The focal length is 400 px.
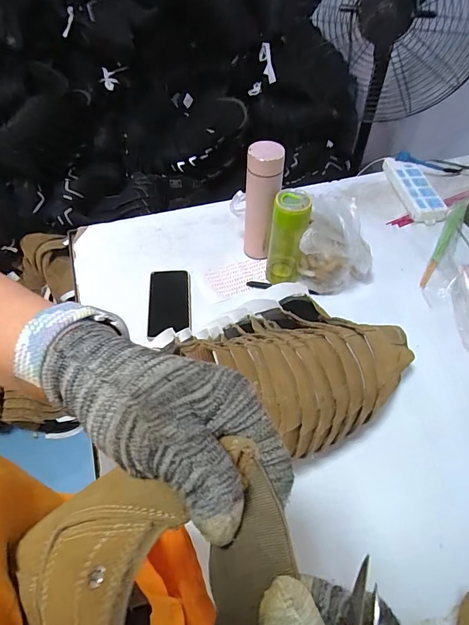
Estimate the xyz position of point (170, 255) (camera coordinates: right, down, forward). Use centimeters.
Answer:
(-13.9, -12.5, 87.1)

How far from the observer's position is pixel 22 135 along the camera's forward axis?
150.4cm

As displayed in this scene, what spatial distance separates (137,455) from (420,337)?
0.70 m

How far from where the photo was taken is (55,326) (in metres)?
0.22

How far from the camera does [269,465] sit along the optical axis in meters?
0.19

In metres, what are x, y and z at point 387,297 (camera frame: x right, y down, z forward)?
(0.310, -0.030, 0.812)

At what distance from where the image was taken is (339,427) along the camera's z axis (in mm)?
526

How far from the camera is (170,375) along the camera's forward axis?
18.6 centimetres

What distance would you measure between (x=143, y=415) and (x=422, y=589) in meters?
0.59

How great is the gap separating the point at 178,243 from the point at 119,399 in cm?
74.5

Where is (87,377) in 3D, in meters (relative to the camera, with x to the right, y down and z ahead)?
(-0.071, 0.032, 0.195)

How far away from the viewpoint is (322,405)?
0.50 m

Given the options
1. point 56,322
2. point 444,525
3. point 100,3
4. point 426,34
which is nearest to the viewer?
point 56,322

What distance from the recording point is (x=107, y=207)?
1558 millimetres

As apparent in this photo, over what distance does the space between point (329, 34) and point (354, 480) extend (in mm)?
1177

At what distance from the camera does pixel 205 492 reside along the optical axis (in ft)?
0.52

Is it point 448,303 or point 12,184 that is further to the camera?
point 12,184

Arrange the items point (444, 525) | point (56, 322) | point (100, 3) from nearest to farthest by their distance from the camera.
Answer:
point (56, 322), point (444, 525), point (100, 3)

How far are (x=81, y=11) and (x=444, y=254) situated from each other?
5.022 feet

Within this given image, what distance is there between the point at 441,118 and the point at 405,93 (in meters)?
0.15

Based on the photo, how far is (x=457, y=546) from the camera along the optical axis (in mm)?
570

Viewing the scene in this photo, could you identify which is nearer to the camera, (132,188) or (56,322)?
(56,322)

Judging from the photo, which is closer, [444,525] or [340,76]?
[444,525]
